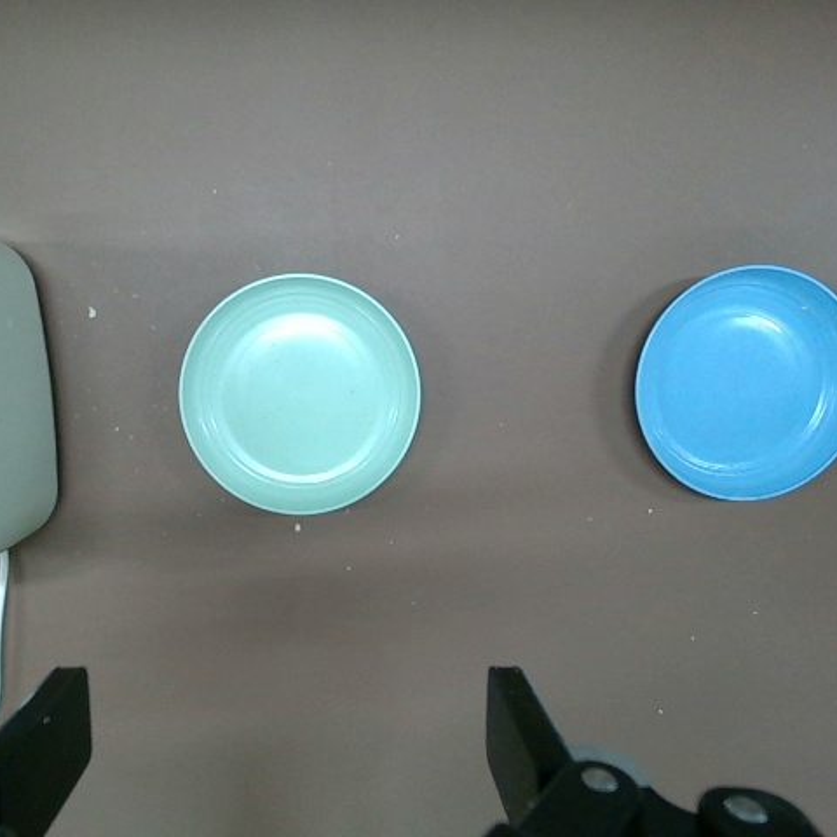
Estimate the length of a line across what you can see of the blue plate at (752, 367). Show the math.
Physical span ≈ 19.6 cm
Edges: (752, 265), (752, 499)
Span in the image = 499 - 265 = 234 px
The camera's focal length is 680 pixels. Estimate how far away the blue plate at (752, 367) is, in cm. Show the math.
Depth = focal length * physical span / span in the image = 680 * 19.6 / 234 = 57.0 cm
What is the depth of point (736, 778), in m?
0.628
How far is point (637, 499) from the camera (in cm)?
59.3
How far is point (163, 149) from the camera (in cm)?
55.0
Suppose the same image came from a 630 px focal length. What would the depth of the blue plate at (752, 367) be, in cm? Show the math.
Depth = focal length * physical span / span in the image = 630 * 19.6 / 234 = 52.8 cm
